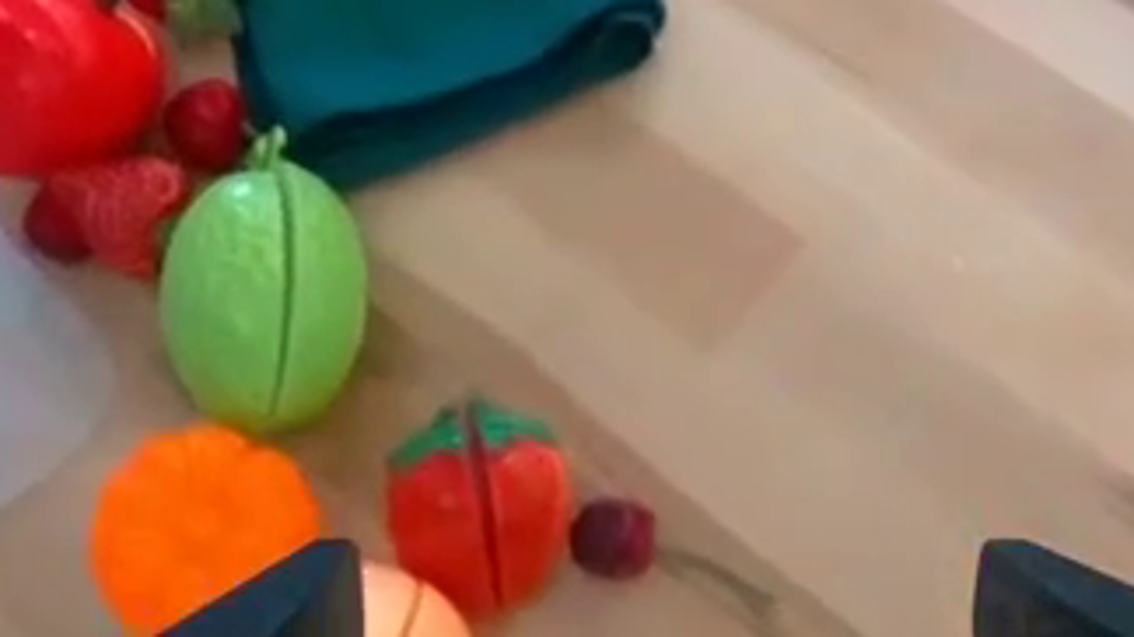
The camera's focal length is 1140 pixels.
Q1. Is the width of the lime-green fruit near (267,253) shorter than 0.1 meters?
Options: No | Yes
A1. Yes

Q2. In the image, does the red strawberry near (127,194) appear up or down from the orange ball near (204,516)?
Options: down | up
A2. up

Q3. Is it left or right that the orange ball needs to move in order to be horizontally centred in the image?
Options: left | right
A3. right

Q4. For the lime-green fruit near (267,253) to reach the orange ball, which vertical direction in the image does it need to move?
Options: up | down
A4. down

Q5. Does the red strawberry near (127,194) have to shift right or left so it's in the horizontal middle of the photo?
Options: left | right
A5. right

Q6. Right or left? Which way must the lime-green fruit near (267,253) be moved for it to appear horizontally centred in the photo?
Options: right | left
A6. right

